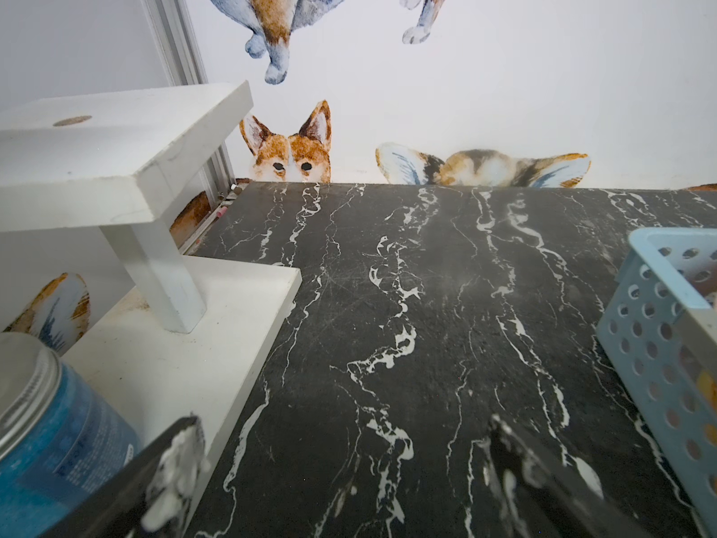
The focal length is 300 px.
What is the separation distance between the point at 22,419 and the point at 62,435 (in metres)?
0.016

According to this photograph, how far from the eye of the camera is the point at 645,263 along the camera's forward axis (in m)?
0.172

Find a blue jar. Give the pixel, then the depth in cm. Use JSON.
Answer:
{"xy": [19, 428], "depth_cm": 10.3}

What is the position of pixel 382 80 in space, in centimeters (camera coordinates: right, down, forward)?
(3.0, -23.0, 38.8)

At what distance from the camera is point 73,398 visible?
0.409 feet

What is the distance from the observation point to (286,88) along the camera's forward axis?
40.5 cm

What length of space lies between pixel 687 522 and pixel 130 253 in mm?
323

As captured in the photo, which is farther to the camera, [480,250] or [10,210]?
[480,250]

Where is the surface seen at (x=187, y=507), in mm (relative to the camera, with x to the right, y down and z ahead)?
(-51, 66, 88)

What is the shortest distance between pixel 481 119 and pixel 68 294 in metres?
0.496

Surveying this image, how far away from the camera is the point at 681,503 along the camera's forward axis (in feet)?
0.531

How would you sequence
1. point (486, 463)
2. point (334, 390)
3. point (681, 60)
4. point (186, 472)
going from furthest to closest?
point (681, 60) → point (334, 390) → point (486, 463) → point (186, 472)

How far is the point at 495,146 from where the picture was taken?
1.388 feet

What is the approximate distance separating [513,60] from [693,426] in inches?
14.56

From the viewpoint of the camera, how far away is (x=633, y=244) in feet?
0.601

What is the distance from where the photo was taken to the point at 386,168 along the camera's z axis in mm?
457

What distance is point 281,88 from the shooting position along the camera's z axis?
15.97 inches

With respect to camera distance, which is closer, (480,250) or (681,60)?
(480,250)
